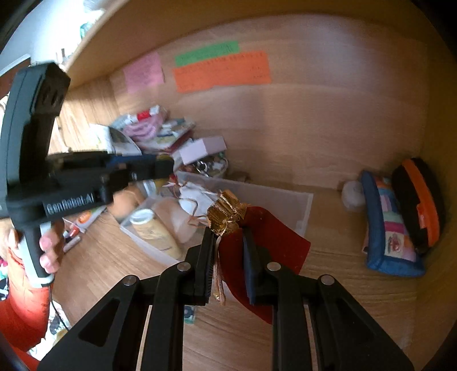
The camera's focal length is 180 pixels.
Query: I need the length of the white box at (202, 147). Use cm.
Result: 9.6 cm
Query: What's the camera depth reading for the white box at (202, 147) in cm?
Result: 32.8 cm
Query: What's the actual width across the white box at (202, 147) in cm?
Result: 3.6 cm
